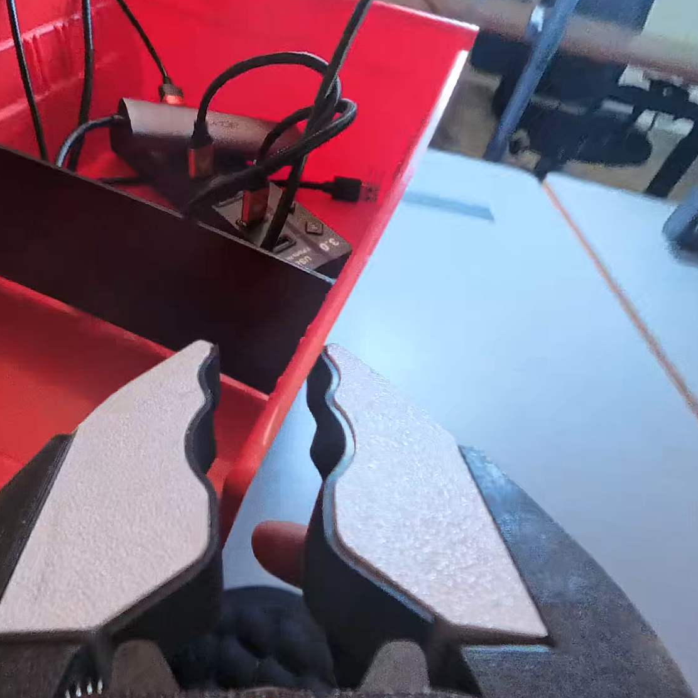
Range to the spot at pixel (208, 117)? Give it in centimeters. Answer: ~27.7 cm
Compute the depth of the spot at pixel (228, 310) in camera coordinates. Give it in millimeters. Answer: ~187 mm
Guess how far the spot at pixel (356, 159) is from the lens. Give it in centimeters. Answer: ~32.5 cm
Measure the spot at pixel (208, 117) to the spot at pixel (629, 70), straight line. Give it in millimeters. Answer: ~2219 mm
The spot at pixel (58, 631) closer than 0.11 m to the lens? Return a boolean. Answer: True
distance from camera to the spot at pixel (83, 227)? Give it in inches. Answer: ~7.0 in
